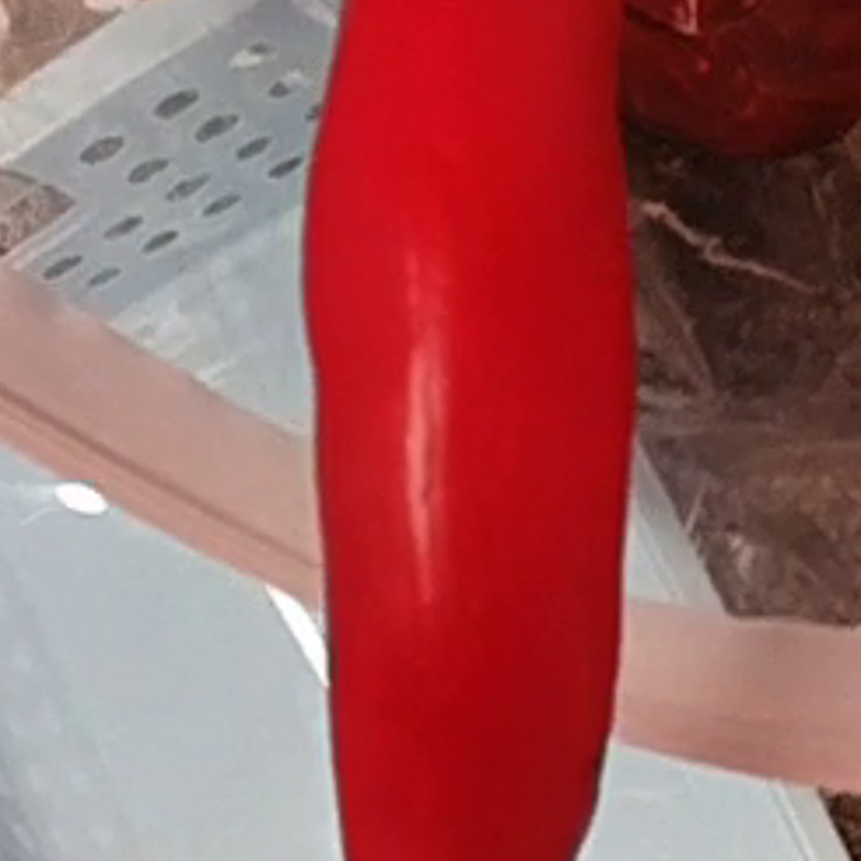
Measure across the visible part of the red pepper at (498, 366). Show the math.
Physical size ≈ 1.9 cm
Opposite edges: (317, 362), (632, 369)
Apparent size = sqrt((632 - 317)^2 + (369 - 362)^2) = 315 px
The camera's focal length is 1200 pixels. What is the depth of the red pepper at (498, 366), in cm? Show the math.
Distance from the camera = focal length * physical size / apparent size = 1200 * 1.9 / 315 = 7.2 cm
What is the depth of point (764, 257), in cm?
23.0
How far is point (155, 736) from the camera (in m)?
0.259
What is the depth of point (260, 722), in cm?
25.3
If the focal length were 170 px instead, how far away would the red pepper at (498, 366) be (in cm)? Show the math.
Distance from the camera = focal length * physical size / apparent size = 170 * 1.9 / 315 = 1.0 cm
